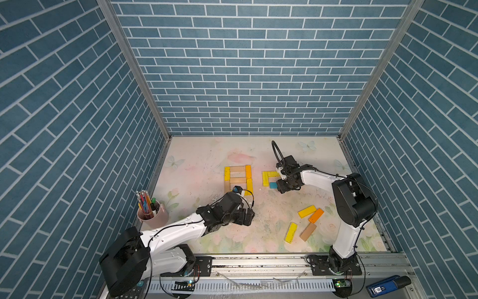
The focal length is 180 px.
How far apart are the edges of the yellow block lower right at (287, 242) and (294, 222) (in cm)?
9.0
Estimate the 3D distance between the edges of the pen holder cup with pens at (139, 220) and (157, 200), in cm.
10.7
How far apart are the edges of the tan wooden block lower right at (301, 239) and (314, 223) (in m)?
0.095
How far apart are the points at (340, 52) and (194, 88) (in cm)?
75.6
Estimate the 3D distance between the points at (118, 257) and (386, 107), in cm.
118.1
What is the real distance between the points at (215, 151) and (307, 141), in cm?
61.1
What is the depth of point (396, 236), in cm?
83.2
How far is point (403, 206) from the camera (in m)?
0.789
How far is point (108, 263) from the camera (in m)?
0.431
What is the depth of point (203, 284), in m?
0.718
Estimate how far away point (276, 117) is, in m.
1.160
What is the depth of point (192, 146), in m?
1.187
